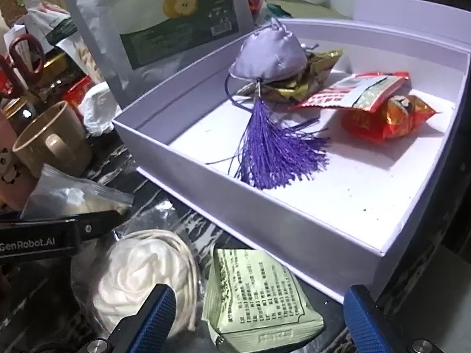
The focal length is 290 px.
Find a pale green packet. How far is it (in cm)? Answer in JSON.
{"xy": [256, 307], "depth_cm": 13.0}
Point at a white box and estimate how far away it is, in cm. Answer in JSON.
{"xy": [313, 221], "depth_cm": 10.2}
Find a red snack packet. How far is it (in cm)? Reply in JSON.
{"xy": [401, 114], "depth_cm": 17.3}
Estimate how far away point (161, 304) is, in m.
0.100
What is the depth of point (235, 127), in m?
0.247
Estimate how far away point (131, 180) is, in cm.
24.6
